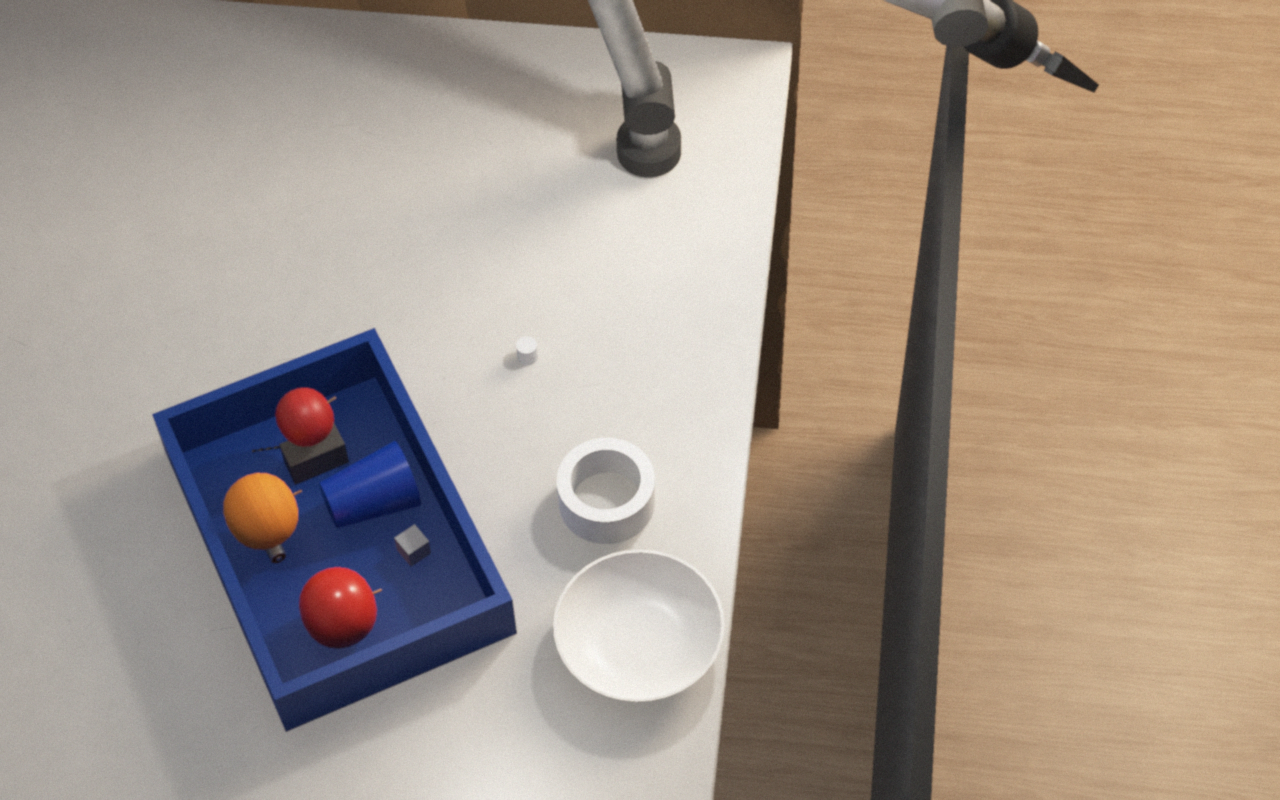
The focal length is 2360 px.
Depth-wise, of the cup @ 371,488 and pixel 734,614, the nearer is the cup @ 371,488.
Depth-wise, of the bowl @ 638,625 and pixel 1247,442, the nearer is the bowl @ 638,625.
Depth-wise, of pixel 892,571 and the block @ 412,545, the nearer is the block @ 412,545.
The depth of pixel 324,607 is 7.9 feet.
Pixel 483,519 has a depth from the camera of 8.4 feet.
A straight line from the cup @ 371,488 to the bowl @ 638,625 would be 1.0 feet long.
